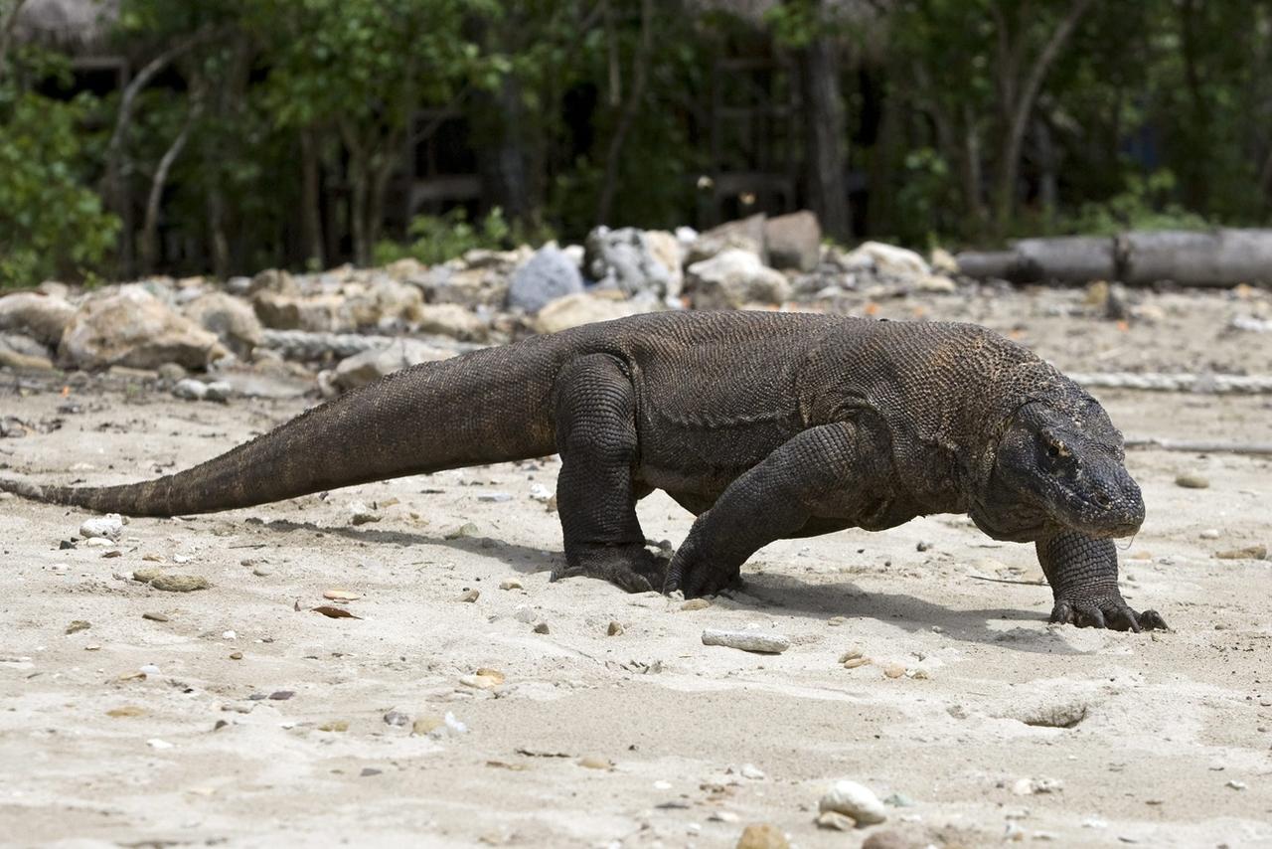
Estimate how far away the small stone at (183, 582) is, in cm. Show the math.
Opposite edges: (149, 582), (210, 584)
Actual size ≈ 16.8 cm
Apparent size = √((210 − 149)² + (584 − 582)²) = 61 px
Focal length ≈ 3620 px
Depth = focal length × actual size / apparent size = 3620 × 16.8 / 61 = 997.0 cm
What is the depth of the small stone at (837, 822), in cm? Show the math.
Opposite edges: (815, 818), (855, 826)
Actual size ≈ 7.6 cm
Apparent size = √((855 − 815)² + (826 − 818)²) = 41 px
Depth = focal length × actual size / apparent size = 3620 × 7.6 / 41 = 671.0 cm
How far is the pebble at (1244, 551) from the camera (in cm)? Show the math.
Opposite edges: (1215, 553), (1268, 553)
Actual size ≈ 18.8 cm
Apparent size = 1268 − 1215 = 53 px
Depth = focal length × actual size / apparent size = 3620 × 18.8 / 53 = 1284.1 cm
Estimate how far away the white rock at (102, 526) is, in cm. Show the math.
Opposite edges: (81, 525), (123, 529)
Actual size ≈ 13.1 cm
Apparent size = √((123 − 81)² + (529 − 525)²) = 42 px
Depth = focal length × actual size / apparent size = 3620 × 13.1 / 42 = 1129.1 cm
